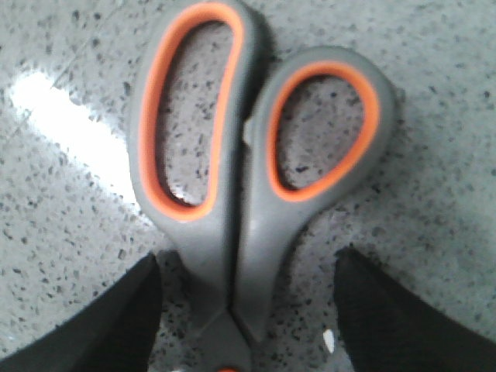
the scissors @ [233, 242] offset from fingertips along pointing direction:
0.3in
